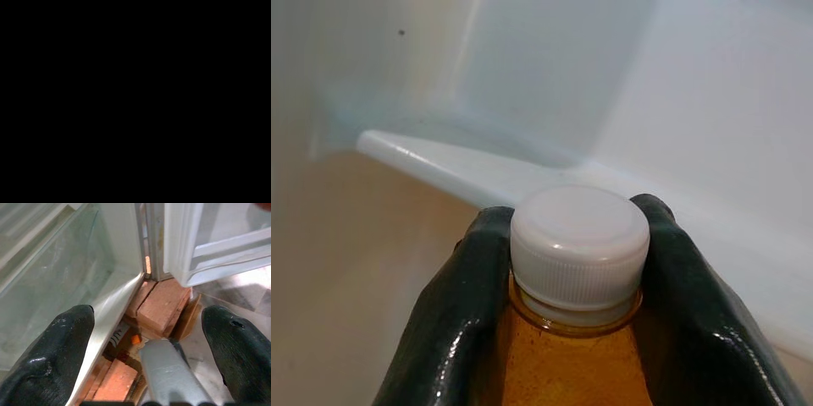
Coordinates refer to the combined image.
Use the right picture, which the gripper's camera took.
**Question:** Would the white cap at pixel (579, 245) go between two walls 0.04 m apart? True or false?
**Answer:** True.

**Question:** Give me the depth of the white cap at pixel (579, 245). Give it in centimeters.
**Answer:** I'd estimate 6.4 cm.

